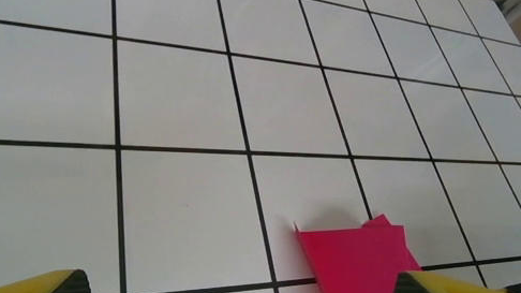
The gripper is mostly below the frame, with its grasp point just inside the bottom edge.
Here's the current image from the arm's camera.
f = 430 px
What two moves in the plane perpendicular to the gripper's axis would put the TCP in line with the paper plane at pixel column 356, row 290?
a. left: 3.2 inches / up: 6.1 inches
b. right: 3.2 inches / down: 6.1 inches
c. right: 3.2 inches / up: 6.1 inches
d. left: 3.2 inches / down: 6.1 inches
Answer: b. right: 3.2 inches / down: 6.1 inches
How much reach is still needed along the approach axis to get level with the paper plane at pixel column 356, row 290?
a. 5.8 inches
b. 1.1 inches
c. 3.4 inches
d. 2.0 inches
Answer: a. 5.8 inches
